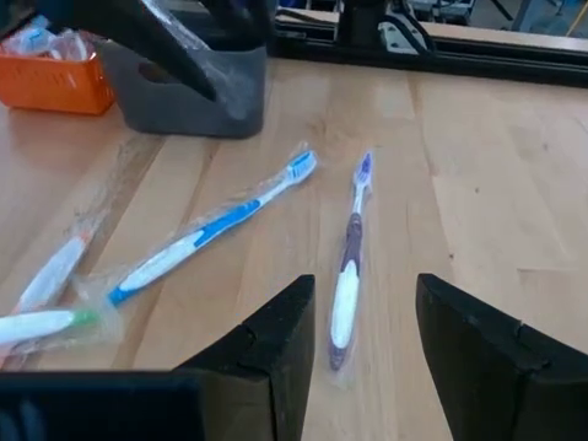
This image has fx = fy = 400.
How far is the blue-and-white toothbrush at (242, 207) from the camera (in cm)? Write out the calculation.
True size ≈ 18.2 cm
Endpoints: (111, 299), (316, 157)
Apparent size = sqrt((316 - 111)^2 + (299 - 157)^2) = 249 px
Depth = focal length * true size / apparent size = 400 * 18.2 / 249 = 29.2 cm
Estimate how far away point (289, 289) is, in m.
0.093
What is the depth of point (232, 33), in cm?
47.1
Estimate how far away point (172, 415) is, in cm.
3.5
